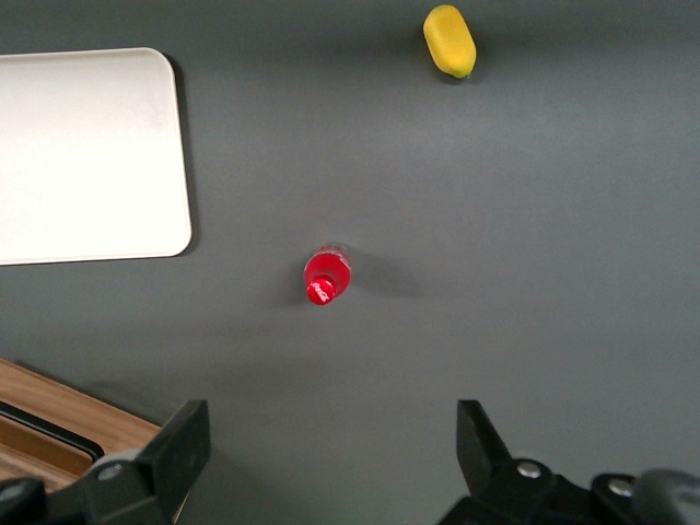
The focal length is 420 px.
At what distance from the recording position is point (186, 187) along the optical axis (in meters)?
0.57

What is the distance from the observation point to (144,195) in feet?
1.88

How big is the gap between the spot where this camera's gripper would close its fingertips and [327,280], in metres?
0.25

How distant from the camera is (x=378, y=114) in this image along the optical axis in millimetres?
556

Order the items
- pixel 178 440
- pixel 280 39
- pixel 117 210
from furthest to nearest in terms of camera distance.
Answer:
1. pixel 117 210
2. pixel 280 39
3. pixel 178 440

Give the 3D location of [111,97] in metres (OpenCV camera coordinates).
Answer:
(-0.321, -0.218, 0.550)

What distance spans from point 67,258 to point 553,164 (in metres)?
0.69

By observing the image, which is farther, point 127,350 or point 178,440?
point 127,350

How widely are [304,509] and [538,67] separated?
2.389ft

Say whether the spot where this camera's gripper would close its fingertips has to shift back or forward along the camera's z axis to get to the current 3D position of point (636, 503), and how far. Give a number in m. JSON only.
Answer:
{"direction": "back", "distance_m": 0.070}

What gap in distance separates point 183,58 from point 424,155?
0.34 metres

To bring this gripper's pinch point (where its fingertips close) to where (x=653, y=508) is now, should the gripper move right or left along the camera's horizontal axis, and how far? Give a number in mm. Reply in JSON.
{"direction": "right", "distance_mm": 69}

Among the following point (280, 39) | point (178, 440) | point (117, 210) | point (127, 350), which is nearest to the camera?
point (178, 440)

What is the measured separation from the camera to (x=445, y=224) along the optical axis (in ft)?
1.91

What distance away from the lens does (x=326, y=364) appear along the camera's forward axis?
61.7 cm

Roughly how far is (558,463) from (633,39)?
61.2 centimetres

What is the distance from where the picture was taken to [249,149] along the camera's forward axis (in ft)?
1.85

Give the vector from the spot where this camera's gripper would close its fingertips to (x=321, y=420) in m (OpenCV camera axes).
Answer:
(-0.041, 0.184, 0.477)

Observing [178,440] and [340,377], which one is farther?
[340,377]

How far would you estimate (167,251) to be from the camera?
58.5cm

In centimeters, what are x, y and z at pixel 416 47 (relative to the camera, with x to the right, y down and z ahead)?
(7.9, -27.9, 54.2)

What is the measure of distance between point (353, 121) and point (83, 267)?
42.9 cm

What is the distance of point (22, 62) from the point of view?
0.54 m

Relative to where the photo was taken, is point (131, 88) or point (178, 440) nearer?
point (178, 440)

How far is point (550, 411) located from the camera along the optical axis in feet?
2.08

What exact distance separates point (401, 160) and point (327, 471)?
1.574ft

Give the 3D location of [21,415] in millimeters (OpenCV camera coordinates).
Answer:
(-409, 187, 513)
